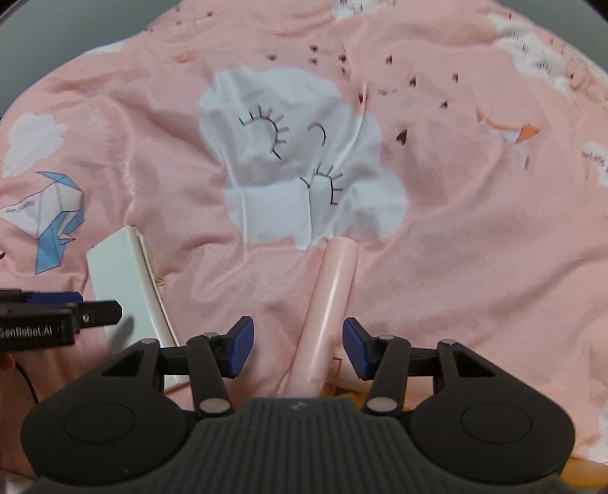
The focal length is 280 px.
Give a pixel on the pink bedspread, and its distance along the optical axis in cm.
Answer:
(475, 247), 18.6 cm

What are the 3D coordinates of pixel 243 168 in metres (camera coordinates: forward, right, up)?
(0.255, -0.051, 0.082)

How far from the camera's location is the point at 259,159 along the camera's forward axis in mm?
255

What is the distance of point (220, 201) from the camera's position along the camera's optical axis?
0.807 feet

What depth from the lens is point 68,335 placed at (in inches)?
4.59

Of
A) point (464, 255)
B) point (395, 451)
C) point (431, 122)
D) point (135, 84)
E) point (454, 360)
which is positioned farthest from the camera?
point (135, 84)

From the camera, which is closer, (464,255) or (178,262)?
(464,255)

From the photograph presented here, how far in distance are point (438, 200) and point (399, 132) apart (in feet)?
0.23

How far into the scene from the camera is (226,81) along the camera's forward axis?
0.813 ft

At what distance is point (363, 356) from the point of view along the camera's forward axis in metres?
0.09

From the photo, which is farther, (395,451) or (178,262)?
(178,262)

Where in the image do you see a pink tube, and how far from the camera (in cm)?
(334, 296), 21.1 cm

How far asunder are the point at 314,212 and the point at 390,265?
0.08 meters

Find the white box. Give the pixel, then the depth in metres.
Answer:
[122, 285], 0.218 metres

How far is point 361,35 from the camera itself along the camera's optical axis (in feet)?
1.07

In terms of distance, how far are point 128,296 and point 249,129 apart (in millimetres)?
189

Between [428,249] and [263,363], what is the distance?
0.16m

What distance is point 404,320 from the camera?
19.3 cm

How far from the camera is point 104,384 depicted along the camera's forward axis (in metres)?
0.06

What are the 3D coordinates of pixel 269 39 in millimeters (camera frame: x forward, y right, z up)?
(323, -42, 311)
